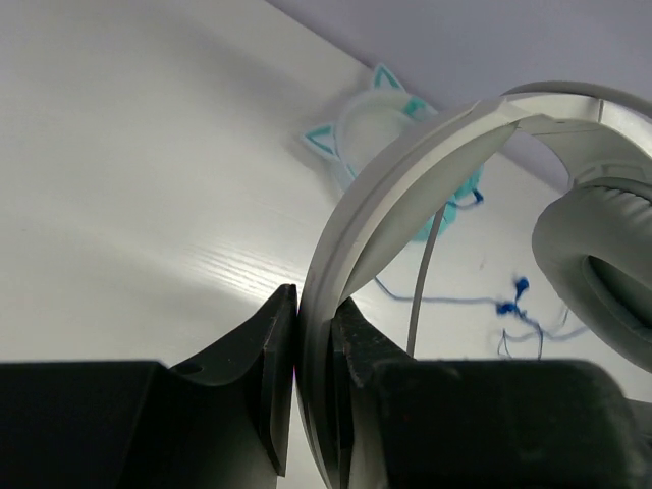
Prompt: Depth comparison between the point at <346, 290> and the point at <623, 22>: which is farther?
Response: The point at <623, 22>.

Prompt: In this picture, how far from the camera is the point at <163, 214>?
Response: ~36.2 centimetres.

Prompt: What's nearer the camera in this picture, the point at <248, 324> or the point at <619, 252>?
Response: The point at <248, 324>.

Prompt: depth check: the point at <399, 398> vs the point at <138, 52>, which is farther
Response: The point at <138, 52>.

